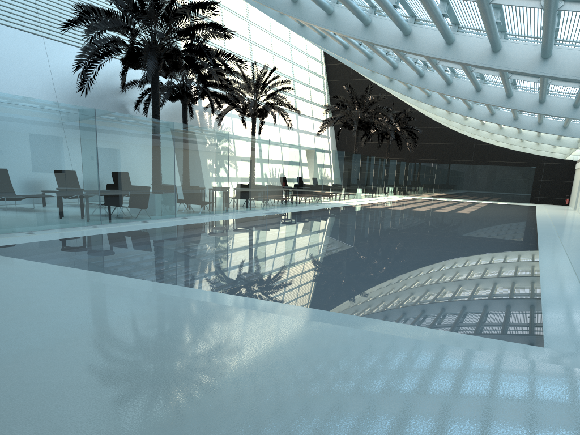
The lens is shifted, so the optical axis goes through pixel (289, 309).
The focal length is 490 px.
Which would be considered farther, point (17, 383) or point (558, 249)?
point (558, 249)

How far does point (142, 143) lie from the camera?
12829 millimetres

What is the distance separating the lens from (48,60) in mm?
17733

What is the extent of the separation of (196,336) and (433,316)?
273cm

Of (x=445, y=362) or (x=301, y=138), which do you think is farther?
(x=301, y=138)

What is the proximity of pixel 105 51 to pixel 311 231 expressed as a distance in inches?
315

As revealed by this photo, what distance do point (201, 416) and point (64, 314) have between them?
102 inches

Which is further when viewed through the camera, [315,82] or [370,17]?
[315,82]

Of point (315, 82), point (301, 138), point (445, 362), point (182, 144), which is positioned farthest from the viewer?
point (315, 82)

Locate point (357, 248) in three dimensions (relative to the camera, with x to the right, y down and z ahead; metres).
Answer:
(1.43, -1.28, 10.43)

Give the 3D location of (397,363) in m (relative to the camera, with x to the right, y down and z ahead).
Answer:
(0.87, 0.44, 3.98)

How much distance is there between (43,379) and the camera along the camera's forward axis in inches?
133

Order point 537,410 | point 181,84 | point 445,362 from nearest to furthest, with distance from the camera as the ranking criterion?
point 537,410 → point 445,362 → point 181,84

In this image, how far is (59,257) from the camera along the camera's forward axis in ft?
26.1

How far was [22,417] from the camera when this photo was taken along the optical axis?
2.88 m

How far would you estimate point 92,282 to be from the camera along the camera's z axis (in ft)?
20.4

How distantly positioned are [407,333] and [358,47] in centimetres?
1371

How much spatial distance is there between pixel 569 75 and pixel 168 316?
9.38 metres

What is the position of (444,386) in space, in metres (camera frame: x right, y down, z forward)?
(1.13, 0.56, 3.60)

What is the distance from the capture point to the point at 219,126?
26.2 meters

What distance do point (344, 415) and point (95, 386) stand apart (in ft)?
5.50

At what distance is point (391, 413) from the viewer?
314 cm

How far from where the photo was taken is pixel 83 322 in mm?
4648
